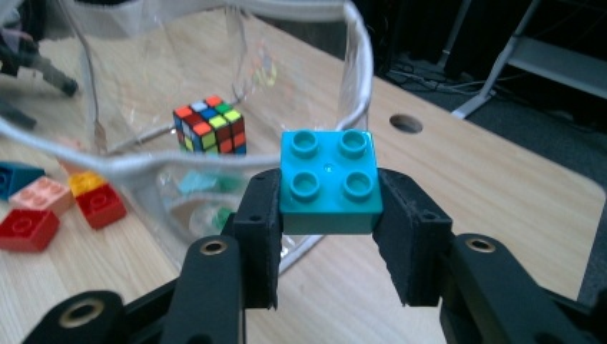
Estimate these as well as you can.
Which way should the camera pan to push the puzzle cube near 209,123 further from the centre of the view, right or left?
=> right
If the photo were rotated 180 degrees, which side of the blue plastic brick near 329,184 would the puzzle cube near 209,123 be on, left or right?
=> right
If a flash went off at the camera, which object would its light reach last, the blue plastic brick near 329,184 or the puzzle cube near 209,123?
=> the puzzle cube
